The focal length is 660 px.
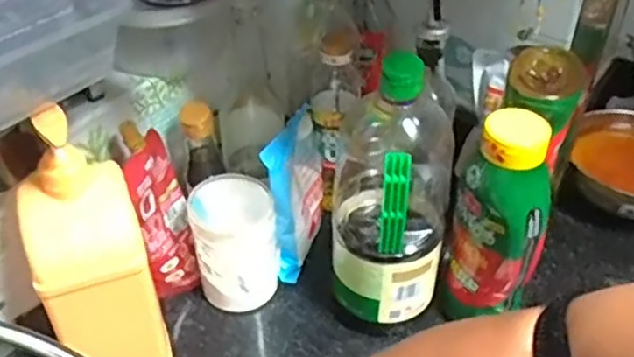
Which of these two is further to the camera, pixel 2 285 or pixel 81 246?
pixel 2 285

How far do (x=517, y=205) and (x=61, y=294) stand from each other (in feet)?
1.239

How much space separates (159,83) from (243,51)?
92mm

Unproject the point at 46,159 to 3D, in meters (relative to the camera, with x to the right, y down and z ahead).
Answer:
(-0.204, -0.014, 0.500)

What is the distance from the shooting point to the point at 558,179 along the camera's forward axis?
2.676 feet

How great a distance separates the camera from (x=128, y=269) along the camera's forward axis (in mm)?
529

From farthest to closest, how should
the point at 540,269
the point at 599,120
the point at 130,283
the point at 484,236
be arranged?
the point at 599,120 > the point at 540,269 > the point at 484,236 > the point at 130,283

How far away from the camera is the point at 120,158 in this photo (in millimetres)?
645

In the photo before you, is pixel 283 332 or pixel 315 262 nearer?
pixel 283 332

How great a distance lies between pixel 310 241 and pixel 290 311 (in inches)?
3.24

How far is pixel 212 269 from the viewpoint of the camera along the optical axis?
0.661 meters

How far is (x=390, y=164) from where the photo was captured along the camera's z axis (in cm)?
53.6

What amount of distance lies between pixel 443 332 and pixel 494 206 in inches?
8.65

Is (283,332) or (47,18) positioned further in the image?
(283,332)

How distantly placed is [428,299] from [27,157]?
15.21 inches

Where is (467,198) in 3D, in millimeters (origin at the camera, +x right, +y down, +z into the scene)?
(135, 18, 594)

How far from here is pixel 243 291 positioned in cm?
68.3

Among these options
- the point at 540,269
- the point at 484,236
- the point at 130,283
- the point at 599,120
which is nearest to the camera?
the point at 130,283

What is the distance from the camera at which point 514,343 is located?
0.345 meters

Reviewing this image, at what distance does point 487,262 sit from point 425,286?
66 mm

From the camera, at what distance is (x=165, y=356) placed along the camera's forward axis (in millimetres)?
619

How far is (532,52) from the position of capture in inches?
25.06

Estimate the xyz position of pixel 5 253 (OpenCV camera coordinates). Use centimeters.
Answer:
(-27.9, 6.7, 59.2)
